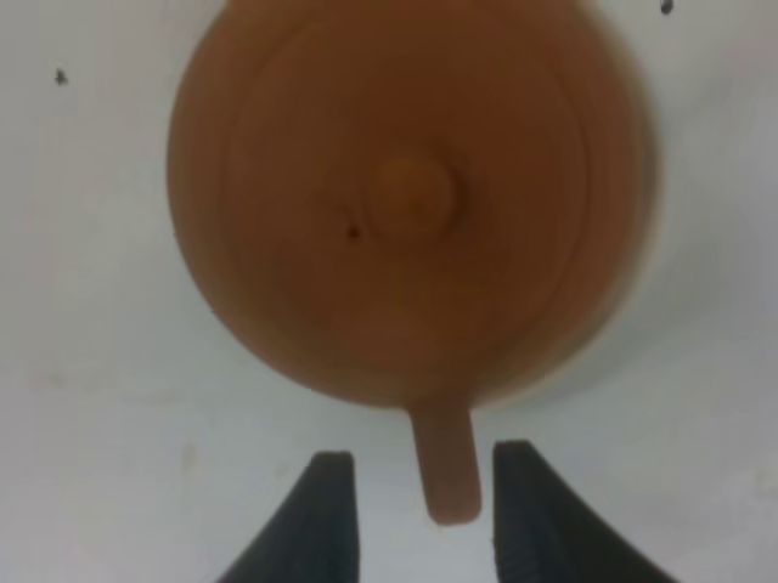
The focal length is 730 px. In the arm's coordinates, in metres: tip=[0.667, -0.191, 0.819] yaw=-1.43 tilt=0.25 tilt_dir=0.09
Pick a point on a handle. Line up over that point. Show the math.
Handle: at (441, 422)
Going straight down, the gripper lands at: (401, 381)
Offset right in the picture ≈ 0.010 m
Offset up in the picture ≈ -0.012 m
Picture right, in the arm's axes = (cos(yaw), sin(yaw)) = (cos(-1.43), sin(-1.43)) = (0.140, -0.990)
Picture up, in the arm's axes = (-sin(yaw), cos(yaw)) = (0.990, 0.140)
Move = offset right * picture right + offset up * picture up = 0.010 * (0.140, -0.990) + (-0.012) * (0.990, 0.140) = (-0.010, -0.012) m
New position = tip + move = (0.667, -0.191) + (-0.010, -0.012) = (0.657, -0.203) m
Length of the move = sqrt((-0.010)^2 + (-0.012)^2) = 0.016 m
Lined up before moving (within 0.02 m)? 0.016 < 0.02, so yes
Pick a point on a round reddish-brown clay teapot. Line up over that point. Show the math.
Round reddish-brown clay teapot: at (360, 160)
Going straight down, the gripper lands at: (401, 381)
Offset right in the picture ≈ -0.010 m
Offset up in the picture ≈ 0.054 m
Picture right, in the arm's axes = (cos(yaw), sin(yaw)) = (cos(-1.43), sin(-1.43)) = (0.140, -0.990)
Picture up, in the arm's axes = (-sin(yaw), cos(yaw)) = (0.990, 0.140)
Move = offset right * picture right + offset up * picture up = -0.010 * (0.140, -0.990) + 0.054 * (0.990, 0.140) = (0.052, 0.017) m
New position = tip + move = (0.667, -0.191) + (0.052, 0.017) = (0.719, -0.174) m
Length of the move = sqrt(0.052^2 + 0.017^2) = 0.055 m
Lined up before moving (within 0.02 m)? 0.055 >= 0.02, so no
